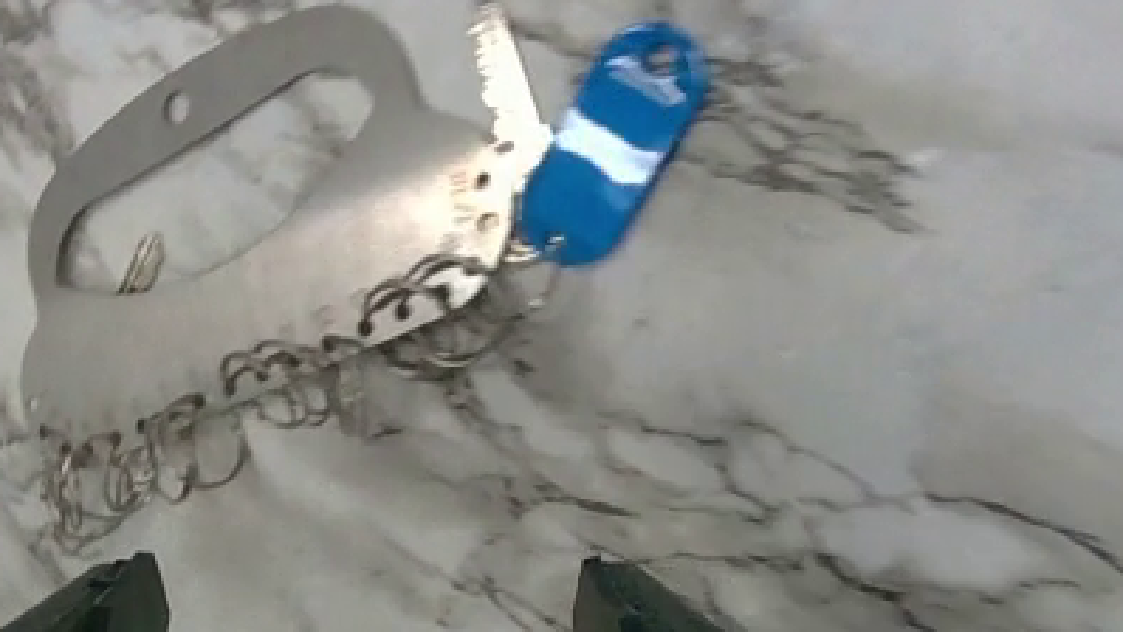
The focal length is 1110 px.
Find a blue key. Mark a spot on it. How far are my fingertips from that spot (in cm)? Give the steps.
Where the fingertips would meet: at (363, 587), depth: about 14.9 cm
Blue key: at (627, 122), depth: about 21.0 cm
Forward = object depth - fingertip depth = 21.0 - 14.9 = 6.1 cm
Right of the fingertips: about 4.8 cm
Down from the fingertips: about -8.0 cm
Distance = sqrt(forward^2 + right^2 + down^2) = sqrt(6.1^2 + 4.8^2 + (-8.0)^2) = 11.1 cm
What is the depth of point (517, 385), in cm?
23.0
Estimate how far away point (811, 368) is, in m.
0.199
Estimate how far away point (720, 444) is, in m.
0.209
